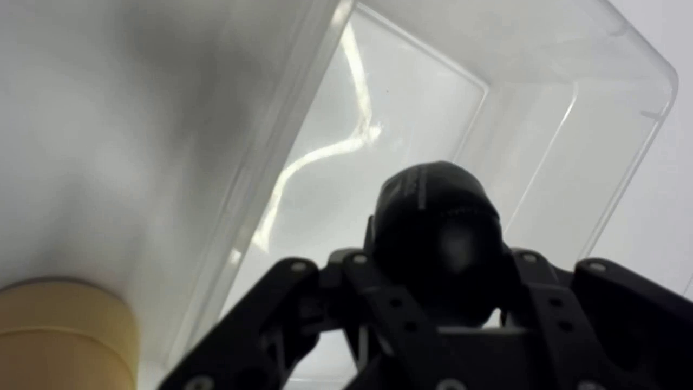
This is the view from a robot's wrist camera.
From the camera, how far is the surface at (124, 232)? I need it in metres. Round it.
Close to 0.24 m.
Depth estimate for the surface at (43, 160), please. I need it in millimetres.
214 mm from the camera.
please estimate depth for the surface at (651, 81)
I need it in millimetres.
229 mm or so.
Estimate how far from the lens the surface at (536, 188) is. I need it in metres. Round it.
Roughly 0.29 m.
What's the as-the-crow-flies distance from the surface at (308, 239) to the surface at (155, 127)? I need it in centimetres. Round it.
Best guess: 13 cm.
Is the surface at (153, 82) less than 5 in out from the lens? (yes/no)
No.
